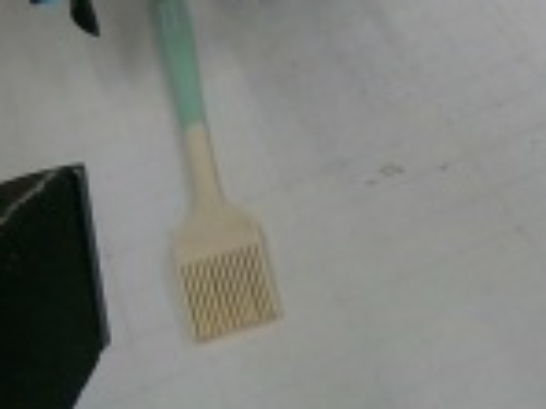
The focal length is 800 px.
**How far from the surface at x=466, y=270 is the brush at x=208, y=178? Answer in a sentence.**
Measured point to point, the brush at x=208, y=178 and the surface at x=466, y=270 are 0.111 m apart.

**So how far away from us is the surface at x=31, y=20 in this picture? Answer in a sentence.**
Relative to the camera, the surface at x=31, y=20 sits at a depth of 0.414 m.

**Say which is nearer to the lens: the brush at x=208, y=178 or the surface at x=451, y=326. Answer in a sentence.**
Of the brush at x=208, y=178 and the surface at x=451, y=326, the lower depth value goes to the surface at x=451, y=326.

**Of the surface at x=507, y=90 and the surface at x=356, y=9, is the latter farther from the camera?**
yes

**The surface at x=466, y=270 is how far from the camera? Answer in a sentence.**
The surface at x=466, y=270 is at a depth of 0.280 m.

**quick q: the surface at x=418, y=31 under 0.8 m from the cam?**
yes

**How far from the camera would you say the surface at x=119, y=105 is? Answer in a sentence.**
The photo places the surface at x=119, y=105 at a depth of 0.365 m.

